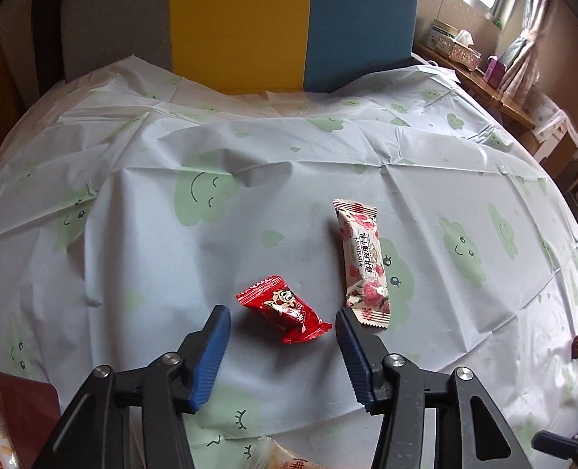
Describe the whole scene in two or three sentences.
Small wrapped packets lie on a wrinkled white sheet printed with smiling green cloud shapes, with a bright red one between two black gripper fingers and a paler pink and white one just beyond it. Behind the sheet are upright panels in grey, yellow and blue. A wooden ledge with a few items on it and a gathered curtain are at the top right.
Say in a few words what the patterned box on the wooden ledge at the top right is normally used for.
Dispensing tissues
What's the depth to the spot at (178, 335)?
10.6 cm.
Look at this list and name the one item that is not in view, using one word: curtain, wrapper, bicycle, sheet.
Bicycle
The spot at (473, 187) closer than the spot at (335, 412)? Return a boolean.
False
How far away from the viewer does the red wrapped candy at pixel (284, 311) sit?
11.0 cm.
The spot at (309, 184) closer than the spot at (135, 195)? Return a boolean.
False
